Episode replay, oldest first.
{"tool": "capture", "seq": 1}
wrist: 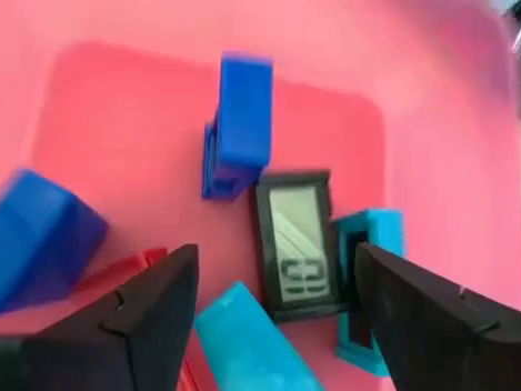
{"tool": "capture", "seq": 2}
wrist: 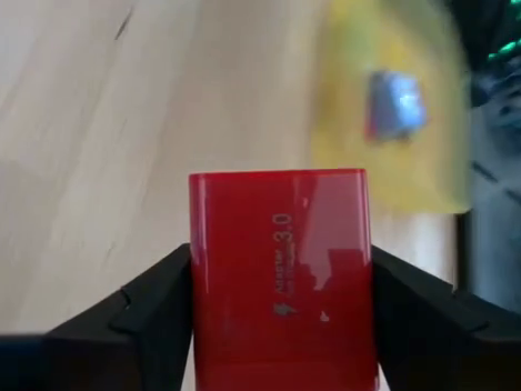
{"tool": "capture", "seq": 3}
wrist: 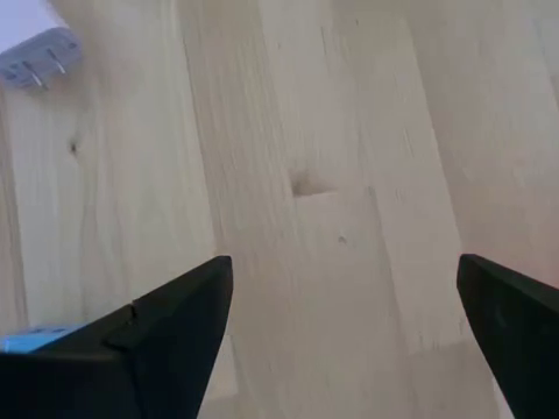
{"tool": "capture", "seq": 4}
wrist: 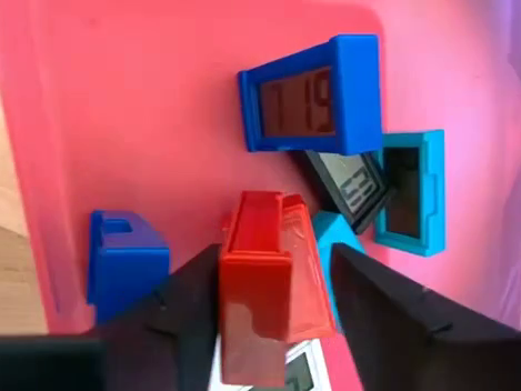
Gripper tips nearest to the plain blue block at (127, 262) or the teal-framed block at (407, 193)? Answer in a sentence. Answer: Closest is the plain blue block.
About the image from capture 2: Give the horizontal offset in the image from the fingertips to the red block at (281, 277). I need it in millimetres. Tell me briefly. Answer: 2 millimetres left, roughly.
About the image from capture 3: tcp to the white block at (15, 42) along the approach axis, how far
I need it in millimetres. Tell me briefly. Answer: Around 96 millimetres forward.
